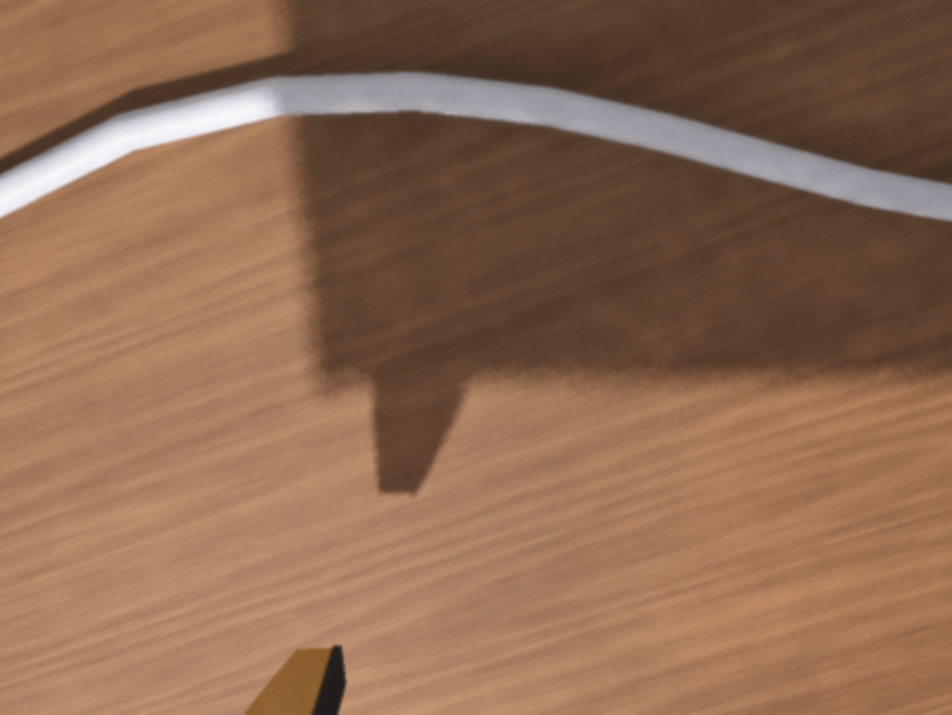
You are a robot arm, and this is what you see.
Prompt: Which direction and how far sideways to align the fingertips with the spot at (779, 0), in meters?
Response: Right by 0.012m.

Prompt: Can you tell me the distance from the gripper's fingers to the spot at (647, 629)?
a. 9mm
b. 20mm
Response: b

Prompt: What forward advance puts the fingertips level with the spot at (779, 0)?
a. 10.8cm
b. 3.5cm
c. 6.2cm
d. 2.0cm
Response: d

